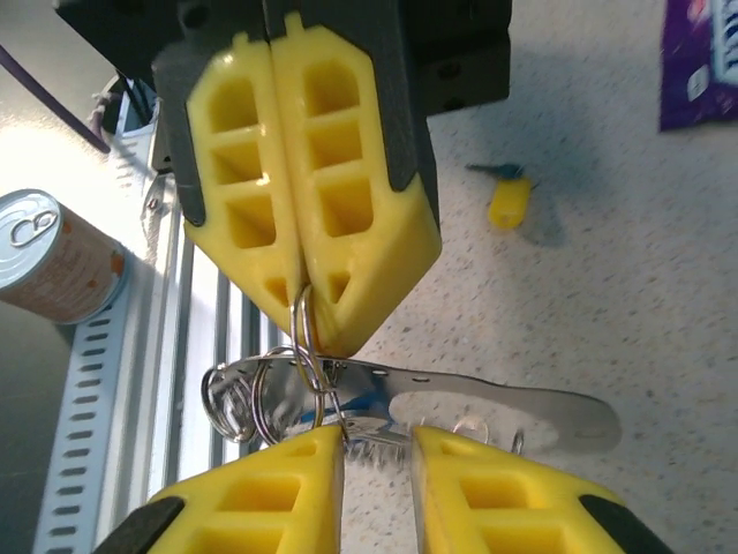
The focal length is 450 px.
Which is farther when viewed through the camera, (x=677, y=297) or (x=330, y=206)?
(x=677, y=297)

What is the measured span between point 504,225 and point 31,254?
0.972 ft

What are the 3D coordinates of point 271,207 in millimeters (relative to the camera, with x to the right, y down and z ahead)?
(-21, -16, 94)

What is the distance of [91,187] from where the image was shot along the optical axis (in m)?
0.38

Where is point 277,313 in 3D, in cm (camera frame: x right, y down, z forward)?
(-1.9, 0.7, 9.3)

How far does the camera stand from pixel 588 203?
29.3 cm

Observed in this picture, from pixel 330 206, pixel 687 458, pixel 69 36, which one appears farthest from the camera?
pixel 69 36

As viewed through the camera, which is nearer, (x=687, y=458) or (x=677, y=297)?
(x=687, y=458)

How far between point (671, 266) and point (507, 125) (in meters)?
0.15

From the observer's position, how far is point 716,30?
303 mm

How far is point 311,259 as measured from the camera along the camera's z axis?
0.09 metres

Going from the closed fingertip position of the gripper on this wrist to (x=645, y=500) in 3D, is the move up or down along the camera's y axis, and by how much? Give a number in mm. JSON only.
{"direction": "down", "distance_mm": 74}

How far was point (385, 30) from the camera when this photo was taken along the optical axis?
8.3cm

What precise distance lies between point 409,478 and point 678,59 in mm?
337

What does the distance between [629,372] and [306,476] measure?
235 millimetres

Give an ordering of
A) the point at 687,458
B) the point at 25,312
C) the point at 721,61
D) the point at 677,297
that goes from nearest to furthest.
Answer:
the point at 687,458
the point at 677,297
the point at 721,61
the point at 25,312

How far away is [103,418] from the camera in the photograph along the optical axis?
0.958 feet

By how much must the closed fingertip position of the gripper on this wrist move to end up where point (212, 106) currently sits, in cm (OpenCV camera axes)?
(-3.4, -7.1, 0.0)

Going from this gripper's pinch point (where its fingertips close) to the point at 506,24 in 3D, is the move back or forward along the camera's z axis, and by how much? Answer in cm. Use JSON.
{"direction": "forward", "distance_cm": 2.1}

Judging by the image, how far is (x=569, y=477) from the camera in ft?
0.23

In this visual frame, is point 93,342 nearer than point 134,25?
No

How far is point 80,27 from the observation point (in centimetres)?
10.3

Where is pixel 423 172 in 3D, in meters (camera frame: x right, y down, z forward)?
(0.010, -0.021, 0.087)

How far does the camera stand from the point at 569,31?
14.09 inches

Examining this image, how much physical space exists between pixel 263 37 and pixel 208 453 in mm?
250

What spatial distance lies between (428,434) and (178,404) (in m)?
0.25

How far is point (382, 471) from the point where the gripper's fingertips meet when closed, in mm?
172
